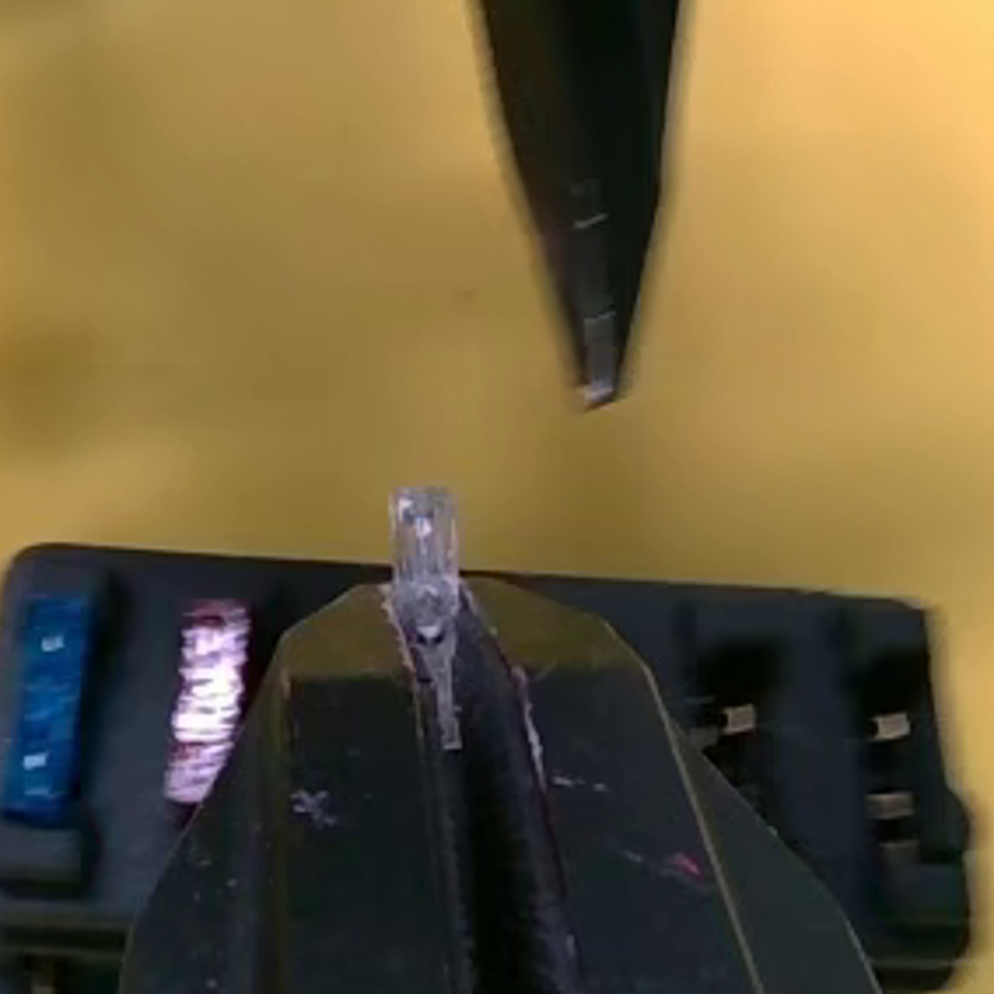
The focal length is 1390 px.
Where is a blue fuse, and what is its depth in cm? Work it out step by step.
Pixel: (61, 621)
Endpoints: (33, 824), (61, 595)
Size in pixels = √((61 - 33)² + (824 - 595)²) = 231 px
Physical size ≈ 2.2 cm
Distance from the camera = focal length × physical size / size in pixels = 1390 × 2.2 / 231 = 13.2 cm
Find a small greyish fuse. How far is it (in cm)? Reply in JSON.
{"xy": [215, 628], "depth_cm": 13.7}
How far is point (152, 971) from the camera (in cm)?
6.4
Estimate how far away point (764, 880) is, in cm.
6.7
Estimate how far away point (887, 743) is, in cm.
14.0
